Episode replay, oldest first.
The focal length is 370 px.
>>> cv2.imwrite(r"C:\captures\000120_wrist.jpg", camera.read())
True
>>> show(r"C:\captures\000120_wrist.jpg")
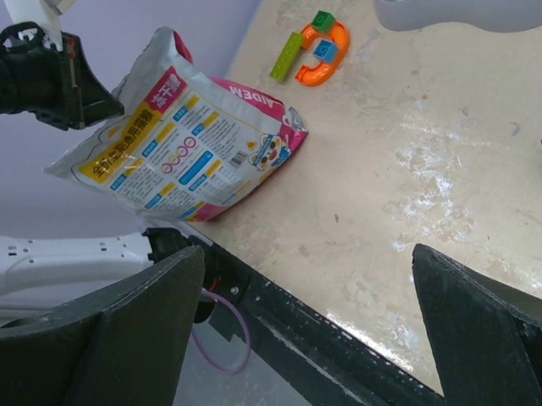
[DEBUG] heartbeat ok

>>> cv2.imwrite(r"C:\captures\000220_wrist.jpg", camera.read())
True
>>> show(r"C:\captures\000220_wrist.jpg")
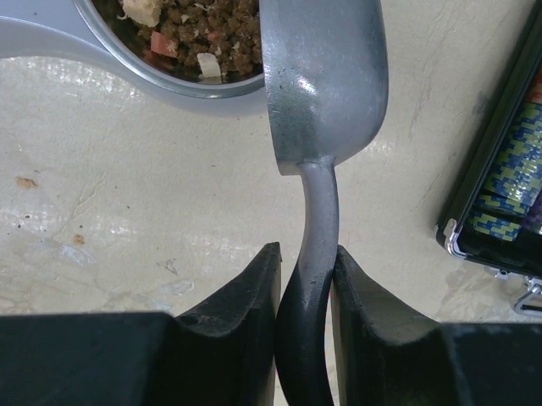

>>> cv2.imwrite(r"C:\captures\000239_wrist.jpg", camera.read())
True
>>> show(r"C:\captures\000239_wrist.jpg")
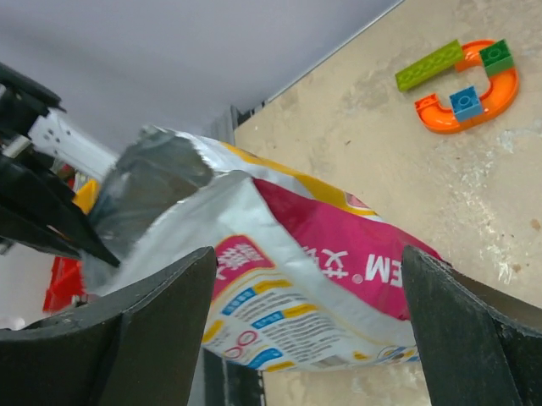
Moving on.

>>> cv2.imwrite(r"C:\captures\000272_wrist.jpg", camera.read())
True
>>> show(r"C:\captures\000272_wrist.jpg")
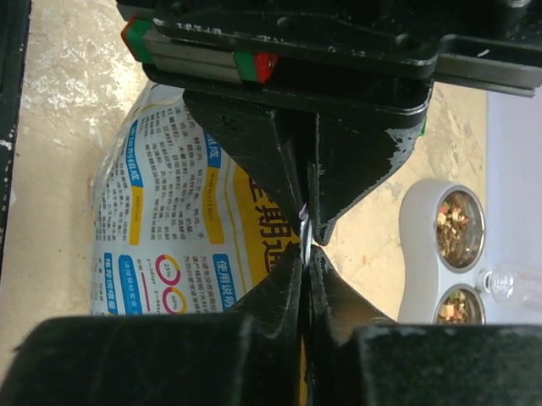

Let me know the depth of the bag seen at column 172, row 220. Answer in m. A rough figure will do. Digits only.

0.20

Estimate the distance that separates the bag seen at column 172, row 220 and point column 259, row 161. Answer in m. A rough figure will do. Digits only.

0.12

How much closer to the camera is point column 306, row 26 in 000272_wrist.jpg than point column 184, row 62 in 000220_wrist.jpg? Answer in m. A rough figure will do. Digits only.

0.16

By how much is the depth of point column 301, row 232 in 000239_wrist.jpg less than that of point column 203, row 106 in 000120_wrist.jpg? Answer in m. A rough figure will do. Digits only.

0.28

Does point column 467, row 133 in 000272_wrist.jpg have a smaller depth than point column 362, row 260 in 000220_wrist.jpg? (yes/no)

No

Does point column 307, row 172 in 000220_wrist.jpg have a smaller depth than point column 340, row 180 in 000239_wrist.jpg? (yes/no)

Yes

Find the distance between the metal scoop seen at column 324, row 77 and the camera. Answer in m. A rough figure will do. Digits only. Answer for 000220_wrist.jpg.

0.11

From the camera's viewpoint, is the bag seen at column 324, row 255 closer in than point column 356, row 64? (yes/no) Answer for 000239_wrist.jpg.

Yes

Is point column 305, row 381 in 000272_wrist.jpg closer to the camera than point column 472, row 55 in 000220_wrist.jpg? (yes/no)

Yes

